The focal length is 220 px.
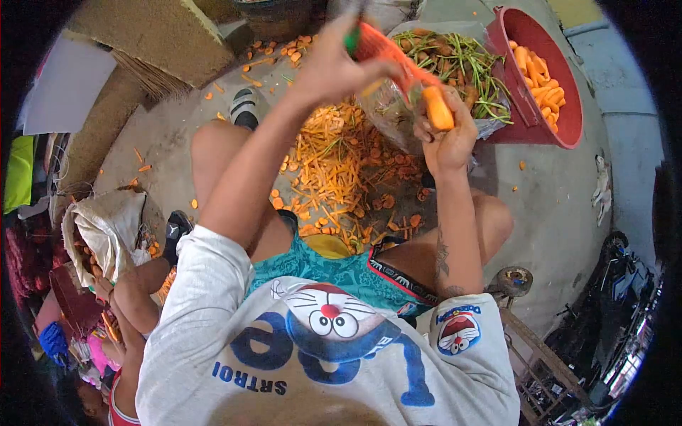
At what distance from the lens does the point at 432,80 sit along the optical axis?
211 mm

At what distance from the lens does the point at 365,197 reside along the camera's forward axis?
82.7 centimetres

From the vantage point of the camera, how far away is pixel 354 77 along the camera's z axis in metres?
0.179

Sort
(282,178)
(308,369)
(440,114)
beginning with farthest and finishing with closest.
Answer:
(282,178), (440,114), (308,369)

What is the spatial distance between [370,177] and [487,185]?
577mm

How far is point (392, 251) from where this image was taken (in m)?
0.490

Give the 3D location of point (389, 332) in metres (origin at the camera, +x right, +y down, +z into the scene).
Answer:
(0.064, 0.144, 0.238)

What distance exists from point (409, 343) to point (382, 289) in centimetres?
19.6

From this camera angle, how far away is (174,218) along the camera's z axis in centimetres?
75.5

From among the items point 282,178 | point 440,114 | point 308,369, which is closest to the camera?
point 308,369

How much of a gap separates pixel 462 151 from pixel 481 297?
0.243m

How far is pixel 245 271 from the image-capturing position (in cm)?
28.9

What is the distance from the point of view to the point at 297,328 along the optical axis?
22.5 cm

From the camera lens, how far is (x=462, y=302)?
29.5 centimetres

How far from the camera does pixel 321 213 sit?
2.715 ft

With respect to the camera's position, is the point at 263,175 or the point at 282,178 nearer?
the point at 263,175

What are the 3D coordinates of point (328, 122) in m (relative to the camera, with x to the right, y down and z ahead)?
(-0.032, -0.331, 0.725)

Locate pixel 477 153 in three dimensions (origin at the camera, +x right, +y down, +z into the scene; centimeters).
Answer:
(60.7, -27.5, 78.1)

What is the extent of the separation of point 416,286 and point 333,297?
20.3cm

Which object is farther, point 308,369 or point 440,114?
point 440,114

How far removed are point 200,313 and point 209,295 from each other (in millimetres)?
24

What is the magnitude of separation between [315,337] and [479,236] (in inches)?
12.85
